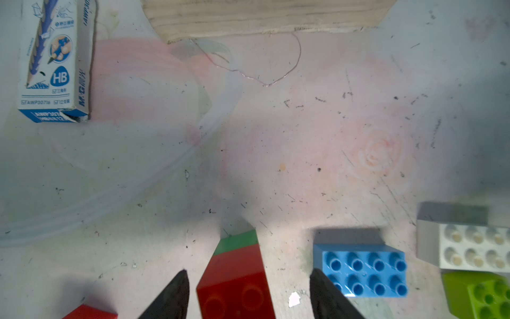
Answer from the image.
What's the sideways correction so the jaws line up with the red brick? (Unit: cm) Left 0.6 centimetres
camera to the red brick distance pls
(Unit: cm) 7.7 centimetres
